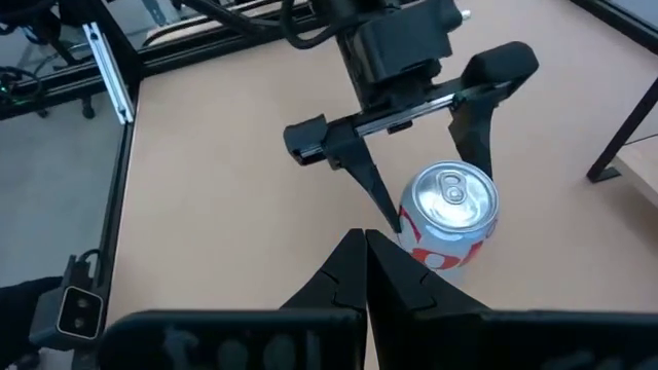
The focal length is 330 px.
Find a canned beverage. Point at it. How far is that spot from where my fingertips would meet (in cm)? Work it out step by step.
Where the fingertips would meet: at (365, 243), depth: about 10.9 cm
Canned beverage: at (448, 204), depth: about 21.0 cm
Forward = object depth - fingertip depth = 21.0 - 10.9 = 10.1 cm
Right of the fingertips: about 6.2 cm
Down from the fingertips: about -0.8 cm
Total distance = sqrt(forward^2 + right^2 + down^2) = sqrt(10.1^2 + 6.2^2 + (-0.8)^2) = 11.9 cm
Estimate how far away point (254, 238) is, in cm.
36.1
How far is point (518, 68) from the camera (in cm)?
22.2
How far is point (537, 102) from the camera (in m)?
0.42
